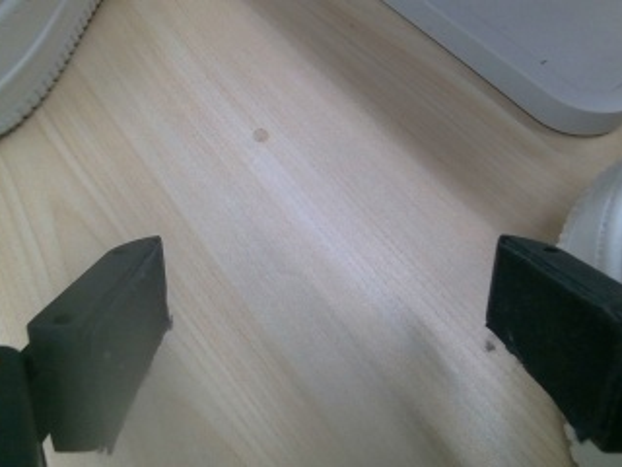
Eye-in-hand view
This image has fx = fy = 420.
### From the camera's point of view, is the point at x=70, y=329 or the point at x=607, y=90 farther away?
the point at x=607, y=90

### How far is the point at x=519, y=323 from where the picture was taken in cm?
roughly 9.0 cm

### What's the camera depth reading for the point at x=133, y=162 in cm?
roughly 16.2 cm

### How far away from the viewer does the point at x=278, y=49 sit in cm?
roughly 18.4 cm

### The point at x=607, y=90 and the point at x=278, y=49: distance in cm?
roughly 12.8 cm

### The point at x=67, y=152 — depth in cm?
roughly 16.5 cm

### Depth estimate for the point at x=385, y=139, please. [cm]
roughly 16.3 cm

